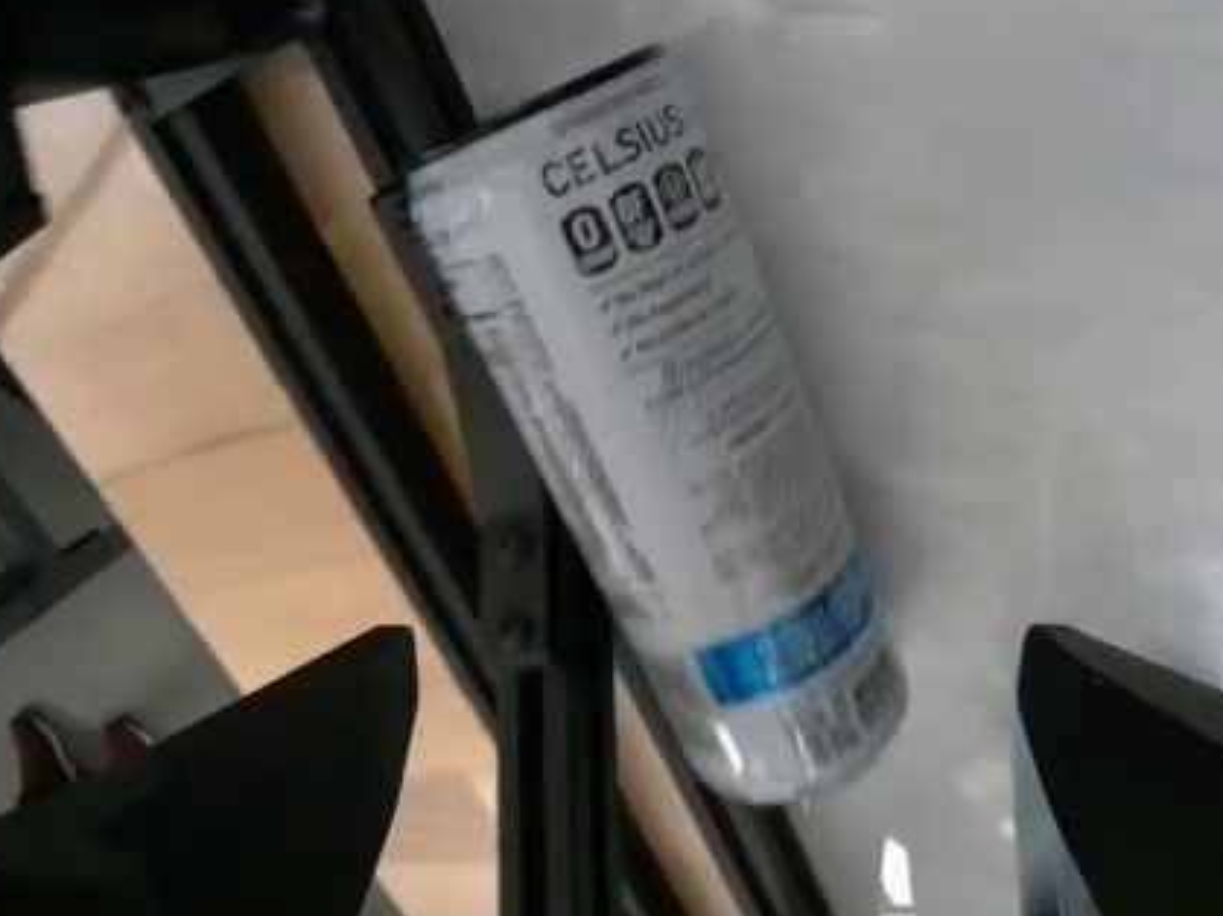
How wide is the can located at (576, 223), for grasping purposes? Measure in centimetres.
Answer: 5.4 centimetres
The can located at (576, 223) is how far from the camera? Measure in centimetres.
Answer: 16.4 centimetres
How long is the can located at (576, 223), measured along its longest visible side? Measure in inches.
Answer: 5.8 inches
